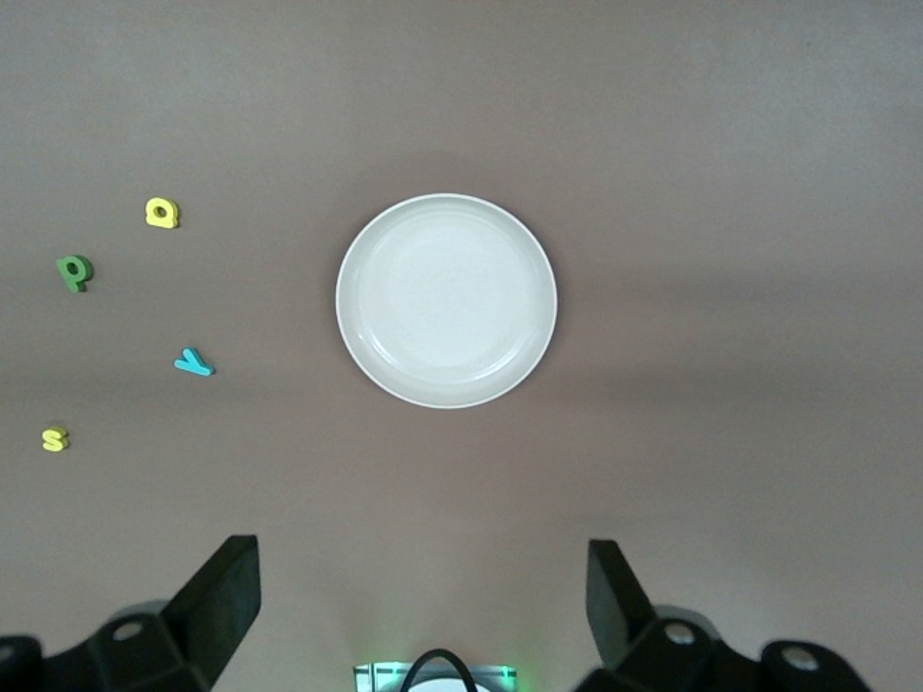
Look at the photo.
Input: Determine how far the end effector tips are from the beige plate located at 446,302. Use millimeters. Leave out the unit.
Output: 371
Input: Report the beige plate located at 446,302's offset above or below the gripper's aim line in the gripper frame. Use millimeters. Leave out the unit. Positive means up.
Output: 61
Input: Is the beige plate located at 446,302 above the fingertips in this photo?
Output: yes
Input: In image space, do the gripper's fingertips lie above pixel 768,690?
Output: yes
